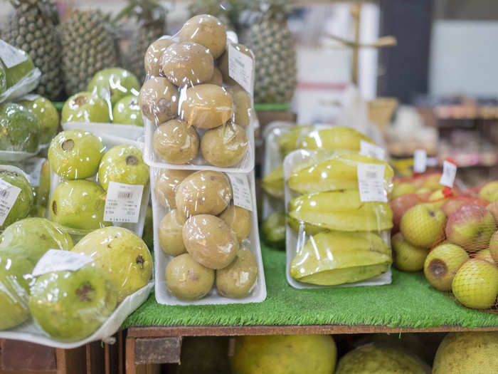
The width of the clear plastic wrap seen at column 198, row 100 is 140 millimeters.
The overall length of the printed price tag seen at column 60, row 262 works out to 62 millimeters.
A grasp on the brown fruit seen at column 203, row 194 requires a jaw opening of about 69 millimeters.
